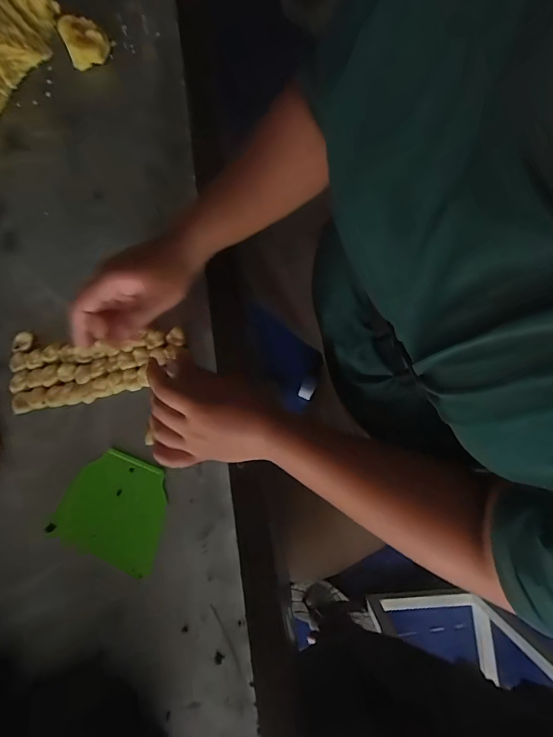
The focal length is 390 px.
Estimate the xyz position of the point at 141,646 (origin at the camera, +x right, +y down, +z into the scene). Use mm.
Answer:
(-136, 278, 416)

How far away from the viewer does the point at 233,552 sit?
42.6 centimetres

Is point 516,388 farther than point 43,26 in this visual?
No

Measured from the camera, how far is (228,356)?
0.497 metres

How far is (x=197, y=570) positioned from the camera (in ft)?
1.399

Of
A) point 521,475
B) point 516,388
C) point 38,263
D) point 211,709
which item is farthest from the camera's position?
point 38,263

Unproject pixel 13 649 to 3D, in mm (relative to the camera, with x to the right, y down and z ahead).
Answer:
(-259, 275, 407)

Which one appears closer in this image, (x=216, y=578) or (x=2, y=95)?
(x=216, y=578)

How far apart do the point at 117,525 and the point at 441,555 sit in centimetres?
31.7

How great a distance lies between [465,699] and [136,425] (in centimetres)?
54.1

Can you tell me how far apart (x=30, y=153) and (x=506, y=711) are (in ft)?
2.973

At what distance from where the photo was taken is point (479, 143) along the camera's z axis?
19.1cm

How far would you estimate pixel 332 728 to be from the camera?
516mm

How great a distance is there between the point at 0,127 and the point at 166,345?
1.235 ft

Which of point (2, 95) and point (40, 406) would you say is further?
point (2, 95)

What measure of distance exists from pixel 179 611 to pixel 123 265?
35.4 centimetres

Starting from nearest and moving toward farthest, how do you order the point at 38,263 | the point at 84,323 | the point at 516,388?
1. the point at 516,388
2. the point at 84,323
3. the point at 38,263

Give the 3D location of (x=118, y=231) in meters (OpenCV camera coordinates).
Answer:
(-0.209, -0.183, 0.508)

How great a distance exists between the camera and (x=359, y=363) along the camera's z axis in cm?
37.5

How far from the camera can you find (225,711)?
0.408m

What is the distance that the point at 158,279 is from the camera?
0.365 meters

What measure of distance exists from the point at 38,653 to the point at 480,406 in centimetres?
47.2

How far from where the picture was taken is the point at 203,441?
0.375 m
